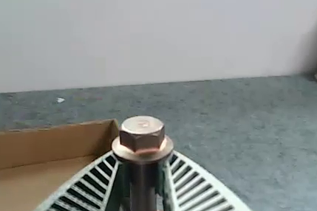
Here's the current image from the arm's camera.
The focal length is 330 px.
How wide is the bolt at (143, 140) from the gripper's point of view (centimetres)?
1.5 centimetres.
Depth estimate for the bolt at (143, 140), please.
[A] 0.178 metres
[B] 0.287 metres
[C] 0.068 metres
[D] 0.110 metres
[D]
